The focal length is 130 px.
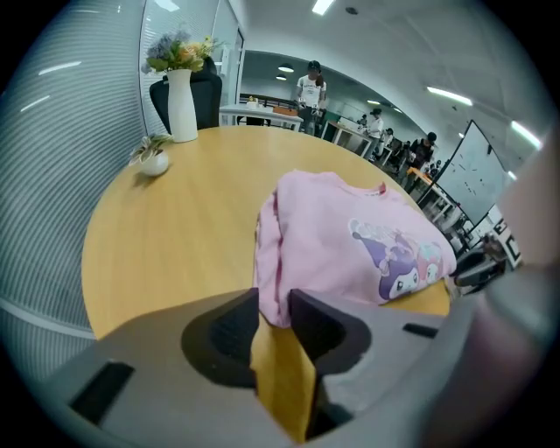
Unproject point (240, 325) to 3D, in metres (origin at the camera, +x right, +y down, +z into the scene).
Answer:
(-0.024, 0.064, 0.069)

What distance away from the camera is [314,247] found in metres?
0.13

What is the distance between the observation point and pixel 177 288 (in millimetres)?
102

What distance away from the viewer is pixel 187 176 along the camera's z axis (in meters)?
0.22

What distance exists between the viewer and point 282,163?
0.31 m

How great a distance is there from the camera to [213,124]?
1.936 feet

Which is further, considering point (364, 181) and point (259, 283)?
point (364, 181)

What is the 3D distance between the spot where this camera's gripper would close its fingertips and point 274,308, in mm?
31

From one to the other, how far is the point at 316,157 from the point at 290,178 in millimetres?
290

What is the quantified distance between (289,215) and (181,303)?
0.455 ft

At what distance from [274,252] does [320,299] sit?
0.07 m

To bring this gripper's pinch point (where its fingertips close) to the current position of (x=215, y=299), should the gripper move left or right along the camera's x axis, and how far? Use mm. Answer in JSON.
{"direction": "left", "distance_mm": 48}

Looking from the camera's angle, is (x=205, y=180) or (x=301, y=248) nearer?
(x=301, y=248)

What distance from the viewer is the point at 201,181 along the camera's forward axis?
21.4 centimetres

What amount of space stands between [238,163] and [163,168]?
161 millimetres

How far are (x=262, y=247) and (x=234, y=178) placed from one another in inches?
6.18

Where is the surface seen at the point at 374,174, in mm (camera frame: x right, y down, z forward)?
(394, -199, 446)

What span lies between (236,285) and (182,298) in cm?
5.4

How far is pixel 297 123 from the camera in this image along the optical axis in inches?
51.38

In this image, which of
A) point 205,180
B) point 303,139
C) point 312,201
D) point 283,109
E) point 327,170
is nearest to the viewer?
point 312,201

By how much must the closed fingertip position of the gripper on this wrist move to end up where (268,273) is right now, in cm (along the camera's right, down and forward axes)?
(-1.8, -0.3, 1.9)

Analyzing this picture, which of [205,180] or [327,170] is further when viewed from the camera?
[327,170]

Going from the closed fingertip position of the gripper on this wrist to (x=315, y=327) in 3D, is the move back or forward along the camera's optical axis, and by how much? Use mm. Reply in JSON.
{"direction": "back", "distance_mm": 43}

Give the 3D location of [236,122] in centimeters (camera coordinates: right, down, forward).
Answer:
(-64.3, -157.9, 172.1)

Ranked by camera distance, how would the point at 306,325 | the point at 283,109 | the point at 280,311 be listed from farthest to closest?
the point at 283,109
the point at 280,311
the point at 306,325

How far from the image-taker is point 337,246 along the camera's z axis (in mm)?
125

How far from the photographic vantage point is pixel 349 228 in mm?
132
